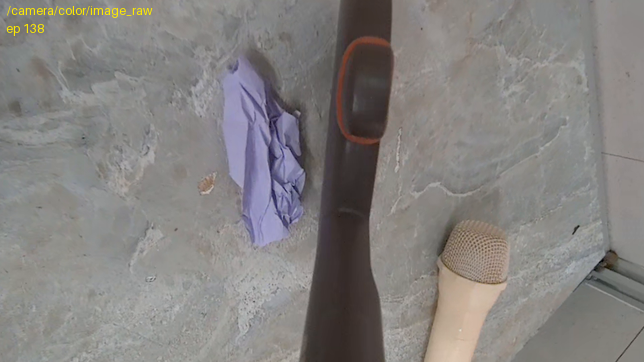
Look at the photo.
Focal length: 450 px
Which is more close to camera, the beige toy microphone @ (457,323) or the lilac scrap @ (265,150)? The lilac scrap is closer.
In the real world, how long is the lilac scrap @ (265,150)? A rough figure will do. I'd guess 87 mm.
